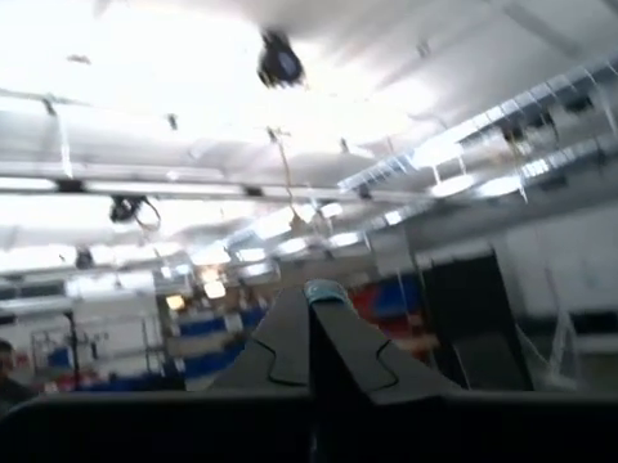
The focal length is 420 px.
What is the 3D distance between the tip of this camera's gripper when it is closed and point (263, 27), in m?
2.155

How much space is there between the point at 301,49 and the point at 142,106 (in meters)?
0.965

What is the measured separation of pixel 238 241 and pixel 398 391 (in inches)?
167.15

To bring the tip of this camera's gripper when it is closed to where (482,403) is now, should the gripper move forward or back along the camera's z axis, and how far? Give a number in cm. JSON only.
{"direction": "back", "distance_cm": 7.2}

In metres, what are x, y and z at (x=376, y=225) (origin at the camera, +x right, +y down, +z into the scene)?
(0.662, -0.056, 4.212)

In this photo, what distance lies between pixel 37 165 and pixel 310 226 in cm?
245.2

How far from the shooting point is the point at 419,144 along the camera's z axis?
3446 millimetres

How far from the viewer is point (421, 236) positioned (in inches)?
158.73

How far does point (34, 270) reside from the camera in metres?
3.582

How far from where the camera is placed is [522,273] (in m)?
3.531

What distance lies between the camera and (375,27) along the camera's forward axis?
2152mm

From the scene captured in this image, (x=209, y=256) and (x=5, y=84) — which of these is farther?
(x=209, y=256)

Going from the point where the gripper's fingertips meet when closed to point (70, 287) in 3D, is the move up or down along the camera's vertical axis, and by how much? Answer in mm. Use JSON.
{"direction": "down", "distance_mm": 499}

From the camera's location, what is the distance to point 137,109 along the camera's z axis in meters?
2.369

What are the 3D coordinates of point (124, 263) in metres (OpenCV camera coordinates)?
(-1.797, 0.307, 3.918)

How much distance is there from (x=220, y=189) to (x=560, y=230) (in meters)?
2.738

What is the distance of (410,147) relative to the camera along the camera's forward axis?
3482mm

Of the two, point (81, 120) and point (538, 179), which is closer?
point (81, 120)

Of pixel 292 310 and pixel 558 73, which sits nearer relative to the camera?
pixel 292 310

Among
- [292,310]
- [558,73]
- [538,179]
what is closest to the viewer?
[292,310]

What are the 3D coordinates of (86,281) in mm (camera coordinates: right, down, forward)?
(-2096, 468, 3769)

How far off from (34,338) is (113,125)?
2.180 m

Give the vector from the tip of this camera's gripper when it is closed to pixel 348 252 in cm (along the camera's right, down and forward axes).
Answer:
(37.0, 18.8, 399.5)

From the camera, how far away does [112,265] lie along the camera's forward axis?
3.882 meters

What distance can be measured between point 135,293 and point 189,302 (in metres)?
0.536

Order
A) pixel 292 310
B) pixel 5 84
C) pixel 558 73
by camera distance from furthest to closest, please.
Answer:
1. pixel 558 73
2. pixel 5 84
3. pixel 292 310

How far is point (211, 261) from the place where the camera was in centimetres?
412.5
